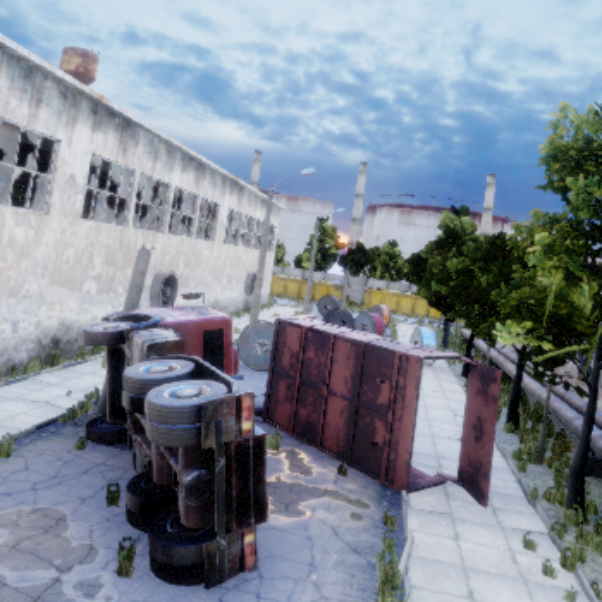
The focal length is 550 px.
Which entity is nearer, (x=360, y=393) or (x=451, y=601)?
(x=451, y=601)

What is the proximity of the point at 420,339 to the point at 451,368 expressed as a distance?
2375 mm

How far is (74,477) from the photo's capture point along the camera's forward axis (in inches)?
468

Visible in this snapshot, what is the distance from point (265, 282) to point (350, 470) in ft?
130

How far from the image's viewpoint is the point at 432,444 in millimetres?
17412

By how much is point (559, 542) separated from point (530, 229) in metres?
6.49

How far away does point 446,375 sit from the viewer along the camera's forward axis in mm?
29686

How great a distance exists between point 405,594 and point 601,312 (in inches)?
470

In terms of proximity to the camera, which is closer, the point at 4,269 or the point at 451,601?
the point at 451,601

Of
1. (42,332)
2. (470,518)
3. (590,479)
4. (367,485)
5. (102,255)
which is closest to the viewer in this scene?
(470,518)

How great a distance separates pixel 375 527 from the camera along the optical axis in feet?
37.9

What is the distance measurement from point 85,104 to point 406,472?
16.5 metres

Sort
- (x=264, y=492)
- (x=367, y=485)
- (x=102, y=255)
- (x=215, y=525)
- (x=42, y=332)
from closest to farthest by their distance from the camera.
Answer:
1. (x=215, y=525)
2. (x=264, y=492)
3. (x=367, y=485)
4. (x=42, y=332)
5. (x=102, y=255)

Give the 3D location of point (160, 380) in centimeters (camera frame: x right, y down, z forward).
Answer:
(-239, 130, 974)

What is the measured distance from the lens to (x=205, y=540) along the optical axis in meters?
8.84

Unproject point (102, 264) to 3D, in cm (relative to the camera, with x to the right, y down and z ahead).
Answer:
(-824, -166, 2294)

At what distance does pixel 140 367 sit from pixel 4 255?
9.52 metres

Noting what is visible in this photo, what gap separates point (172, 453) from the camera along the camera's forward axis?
9.92 metres

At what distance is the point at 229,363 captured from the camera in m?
15.1

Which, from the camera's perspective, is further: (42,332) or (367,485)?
(42,332)

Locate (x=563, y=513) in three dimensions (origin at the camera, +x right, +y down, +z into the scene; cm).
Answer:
(607, 478, 1353)

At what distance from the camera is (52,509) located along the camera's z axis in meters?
10.5

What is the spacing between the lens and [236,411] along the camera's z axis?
8.76 metres
